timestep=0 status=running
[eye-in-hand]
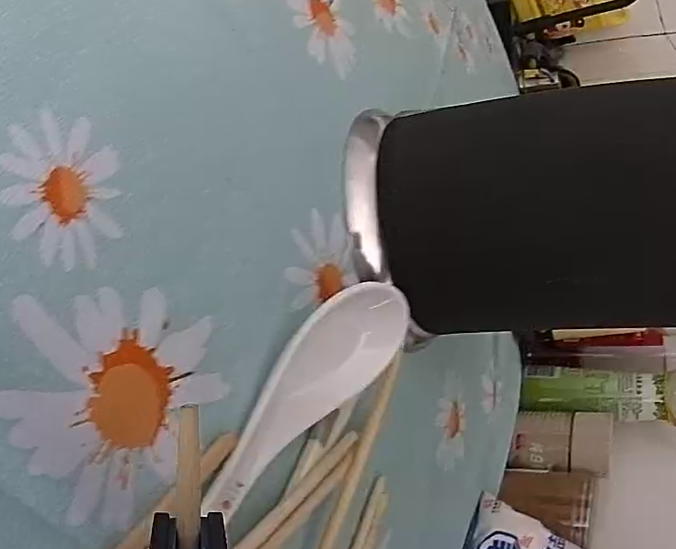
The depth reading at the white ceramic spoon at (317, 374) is 177 mm.
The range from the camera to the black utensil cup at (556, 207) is 203 mm.
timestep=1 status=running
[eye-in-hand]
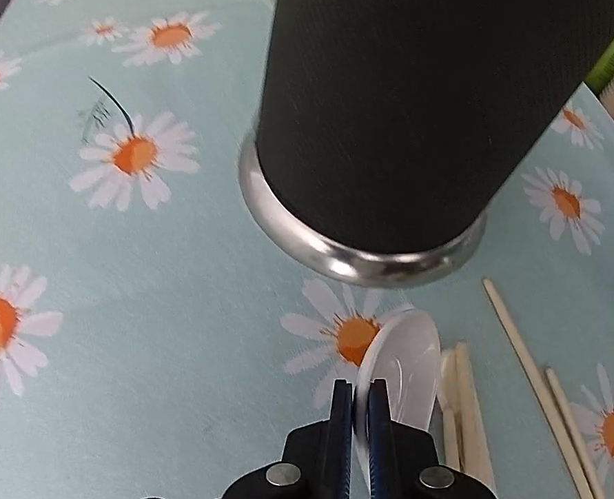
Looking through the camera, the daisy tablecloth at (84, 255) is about 157 mm away.
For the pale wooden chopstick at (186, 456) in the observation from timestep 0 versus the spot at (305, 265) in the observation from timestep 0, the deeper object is the spot at (305, 265) in the observation from timestep 0.
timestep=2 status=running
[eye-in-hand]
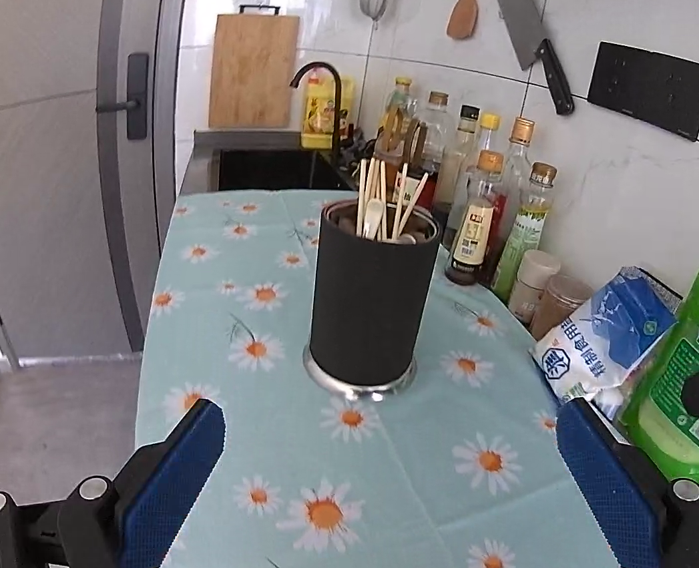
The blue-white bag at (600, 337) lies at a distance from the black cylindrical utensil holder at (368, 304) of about 267 mm.
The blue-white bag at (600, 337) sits 390 mm from the camera.
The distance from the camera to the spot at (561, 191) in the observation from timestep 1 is 215 mm.
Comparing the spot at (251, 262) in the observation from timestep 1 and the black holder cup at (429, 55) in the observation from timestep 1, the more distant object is the spot at (251, 262) in the observation from timestep 1.
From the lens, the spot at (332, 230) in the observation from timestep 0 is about 223 mm away.
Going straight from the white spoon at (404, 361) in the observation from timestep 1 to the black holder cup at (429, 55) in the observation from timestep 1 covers 87 mm.
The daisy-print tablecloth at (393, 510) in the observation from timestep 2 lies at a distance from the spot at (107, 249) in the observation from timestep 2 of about 1373 mm.
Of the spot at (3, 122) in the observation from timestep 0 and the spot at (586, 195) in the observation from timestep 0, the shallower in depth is the spot at (3, 122) in the observation from timestep 0.
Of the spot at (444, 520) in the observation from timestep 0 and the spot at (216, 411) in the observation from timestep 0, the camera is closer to the spot at (216, 411) in the observation from timestep 0.
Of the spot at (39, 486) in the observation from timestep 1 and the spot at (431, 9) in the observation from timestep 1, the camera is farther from the spot at (39, 486) in the observation from timestep 1.
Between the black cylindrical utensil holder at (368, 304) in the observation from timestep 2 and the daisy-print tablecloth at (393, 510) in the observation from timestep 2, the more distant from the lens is the black cylindrical utensil holder.
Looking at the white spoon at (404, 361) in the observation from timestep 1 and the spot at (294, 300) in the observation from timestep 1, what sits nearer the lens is the white spoon at (404, 361) in the observation from timestep 1.
